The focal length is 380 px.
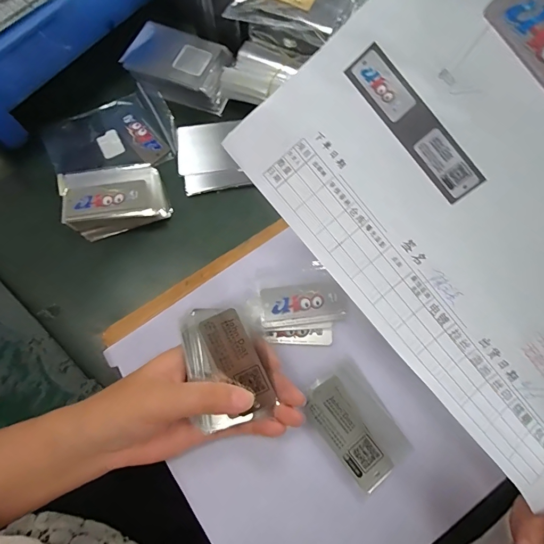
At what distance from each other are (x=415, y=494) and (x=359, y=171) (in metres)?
0.230

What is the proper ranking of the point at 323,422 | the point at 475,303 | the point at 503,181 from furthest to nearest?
1. the point at 323,422
2. the point at 475,303
3. the point at 503,181

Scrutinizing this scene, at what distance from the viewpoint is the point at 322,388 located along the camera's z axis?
280 millimetres

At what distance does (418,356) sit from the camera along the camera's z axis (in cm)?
21.9

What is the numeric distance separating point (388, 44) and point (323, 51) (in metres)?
0.033

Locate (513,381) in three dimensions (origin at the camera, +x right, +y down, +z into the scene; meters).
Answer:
(0.141, 0.064, 0.220)

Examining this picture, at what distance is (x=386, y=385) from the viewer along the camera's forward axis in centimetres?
29.3

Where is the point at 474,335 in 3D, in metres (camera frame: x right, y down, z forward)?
(0.117, 0.037, 0.219)

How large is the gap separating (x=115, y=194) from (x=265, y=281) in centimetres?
14.9

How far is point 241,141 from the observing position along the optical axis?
21.1 centimetres

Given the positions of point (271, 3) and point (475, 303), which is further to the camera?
point (271, 3)

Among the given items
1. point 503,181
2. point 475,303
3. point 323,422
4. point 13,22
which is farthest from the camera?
point 13,22

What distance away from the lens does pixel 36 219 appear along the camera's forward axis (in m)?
0.356

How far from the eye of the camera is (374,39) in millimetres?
193

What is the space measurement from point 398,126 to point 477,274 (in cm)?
9.3

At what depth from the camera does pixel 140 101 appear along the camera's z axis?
0.378m

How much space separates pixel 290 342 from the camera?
0.987 feet

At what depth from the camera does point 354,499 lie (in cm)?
26.7

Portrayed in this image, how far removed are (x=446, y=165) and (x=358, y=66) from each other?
7.0cm

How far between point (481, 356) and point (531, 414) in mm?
46

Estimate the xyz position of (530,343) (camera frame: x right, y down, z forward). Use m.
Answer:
(0.147, 0.040, 0.214)

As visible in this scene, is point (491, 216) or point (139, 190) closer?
point (491, 216)

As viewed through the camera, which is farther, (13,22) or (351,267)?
(13,22)
